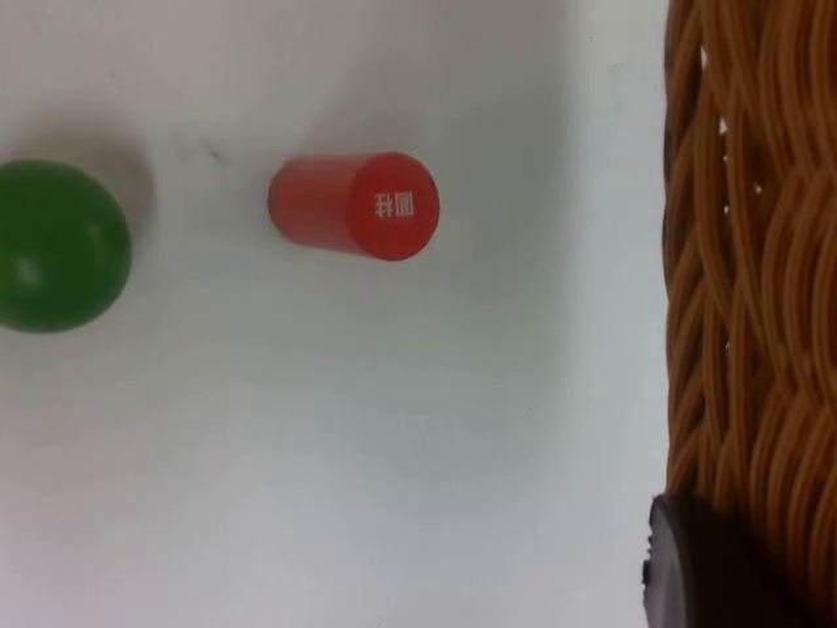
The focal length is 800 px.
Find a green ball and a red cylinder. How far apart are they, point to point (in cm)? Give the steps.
Green ball: at (58, 245), depth ≈ 19.6 cm
Red cylinder: at (353, 207), depth ≈ 21.5 cm
Gap in the image plane ≈ 7.1 cm
Depth gap = 21.5 - 19.6 = 1.9 cm
Straight-line distance = √(gap in the image plane² + depth gap²) = √(7.1² + 1.9²) = 7.3 cm
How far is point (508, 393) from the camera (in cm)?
32.3
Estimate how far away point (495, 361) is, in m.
0.317
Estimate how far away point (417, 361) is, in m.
0.300
